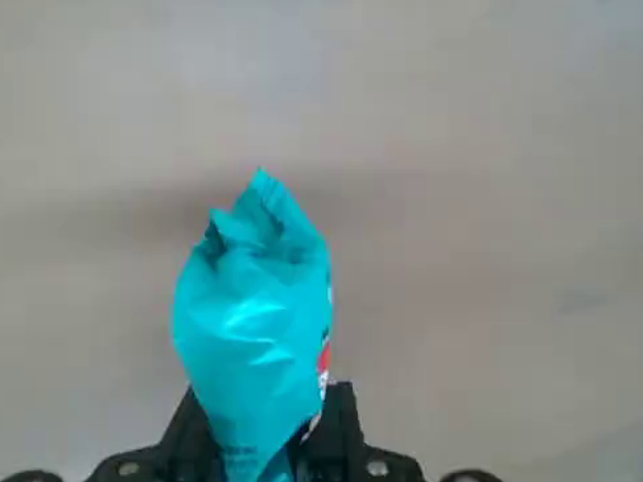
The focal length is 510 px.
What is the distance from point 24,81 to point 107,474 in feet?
0.686

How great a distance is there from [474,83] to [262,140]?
119 millimetres

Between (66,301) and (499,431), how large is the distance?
274 millimetres

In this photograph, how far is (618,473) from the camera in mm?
359

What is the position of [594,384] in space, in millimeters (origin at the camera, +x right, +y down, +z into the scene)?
(179, 95, 338)

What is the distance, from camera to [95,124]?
246 mm

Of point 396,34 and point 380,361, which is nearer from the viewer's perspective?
point 396,34

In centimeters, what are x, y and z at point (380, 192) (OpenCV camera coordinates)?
(3.2, -2.7, 28.2)

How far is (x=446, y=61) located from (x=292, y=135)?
0.300ft

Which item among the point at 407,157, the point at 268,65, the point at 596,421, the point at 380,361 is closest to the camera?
the point at 268,65

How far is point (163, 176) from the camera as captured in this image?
0.846ft

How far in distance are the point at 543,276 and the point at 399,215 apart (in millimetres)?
101

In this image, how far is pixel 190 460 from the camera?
0.343ft

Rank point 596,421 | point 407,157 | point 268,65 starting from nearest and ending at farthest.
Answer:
point 268,65
point 407,157
point 596,421

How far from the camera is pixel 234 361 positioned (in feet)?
0.354

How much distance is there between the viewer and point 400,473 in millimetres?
100

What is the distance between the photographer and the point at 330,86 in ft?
0.869

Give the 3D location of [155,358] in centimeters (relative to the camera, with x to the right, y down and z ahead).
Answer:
(-9.2, 6.5, 27.7)

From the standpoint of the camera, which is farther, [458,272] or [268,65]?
[458,272]

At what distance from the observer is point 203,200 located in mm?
264

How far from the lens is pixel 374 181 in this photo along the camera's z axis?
11.03 inches

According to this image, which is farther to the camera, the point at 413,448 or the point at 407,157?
the point at 413,448

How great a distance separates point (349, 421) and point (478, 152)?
206 mm
